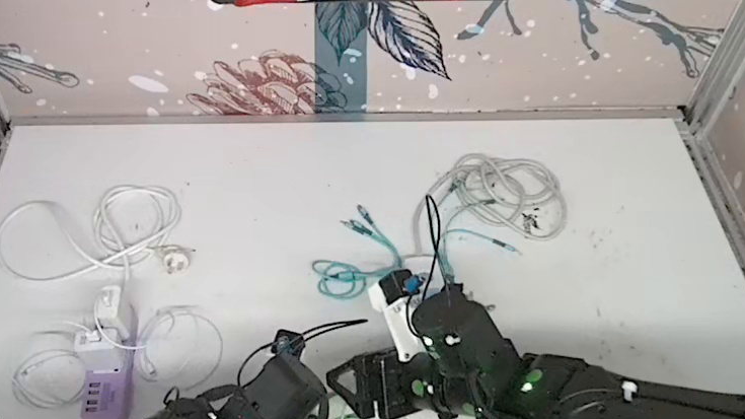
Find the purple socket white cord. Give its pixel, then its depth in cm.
(136, 224), 110.3 cm
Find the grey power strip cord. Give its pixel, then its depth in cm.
(522, 196), 113.2 cm
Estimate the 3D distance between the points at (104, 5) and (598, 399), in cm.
89.3
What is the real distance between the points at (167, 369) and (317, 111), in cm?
53.7
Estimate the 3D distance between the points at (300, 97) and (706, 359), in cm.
72.5
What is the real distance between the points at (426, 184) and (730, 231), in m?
0.465
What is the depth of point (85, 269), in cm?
103.1
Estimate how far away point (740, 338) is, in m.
0.988
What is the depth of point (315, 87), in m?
1.260
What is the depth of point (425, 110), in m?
1.287
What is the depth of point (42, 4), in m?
1.119
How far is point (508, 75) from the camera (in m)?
1.247
